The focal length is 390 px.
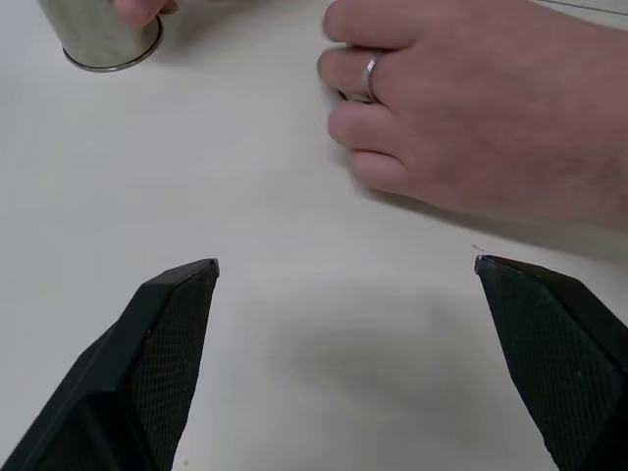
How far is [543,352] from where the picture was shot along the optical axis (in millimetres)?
74

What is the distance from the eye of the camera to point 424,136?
0.467ft

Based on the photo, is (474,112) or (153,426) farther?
(474,112)

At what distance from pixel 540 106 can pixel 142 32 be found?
210 millimetres

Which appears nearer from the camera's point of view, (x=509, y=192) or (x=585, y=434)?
(x=585, y=434)

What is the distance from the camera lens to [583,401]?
0.063 metres

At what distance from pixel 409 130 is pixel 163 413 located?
122 millimetres

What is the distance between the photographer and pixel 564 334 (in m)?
0.068

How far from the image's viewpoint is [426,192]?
15.6cm

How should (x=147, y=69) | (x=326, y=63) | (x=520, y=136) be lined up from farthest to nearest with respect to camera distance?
(x=147, y=69) > (x=326, y=63) > (x=520, y=136)

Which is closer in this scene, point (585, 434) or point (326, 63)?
point (585, 434)

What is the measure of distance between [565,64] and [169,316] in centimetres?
13.1

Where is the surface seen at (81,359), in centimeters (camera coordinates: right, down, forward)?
(-3.7, 2.0, 6.2)

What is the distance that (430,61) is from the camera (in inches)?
5.13

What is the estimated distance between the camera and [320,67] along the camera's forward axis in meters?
0.175

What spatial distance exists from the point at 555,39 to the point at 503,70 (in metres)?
0.017

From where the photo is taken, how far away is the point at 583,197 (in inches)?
5.03

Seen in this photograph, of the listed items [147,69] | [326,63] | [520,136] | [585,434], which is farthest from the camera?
[147,69]

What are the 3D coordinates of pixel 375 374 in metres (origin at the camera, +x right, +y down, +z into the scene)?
(0.024, 0.052, 0.144)

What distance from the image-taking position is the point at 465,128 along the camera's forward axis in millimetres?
132

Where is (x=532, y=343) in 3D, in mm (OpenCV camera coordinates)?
(45, 22, 77)

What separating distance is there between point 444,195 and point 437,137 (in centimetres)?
2.5

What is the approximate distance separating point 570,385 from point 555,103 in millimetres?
89
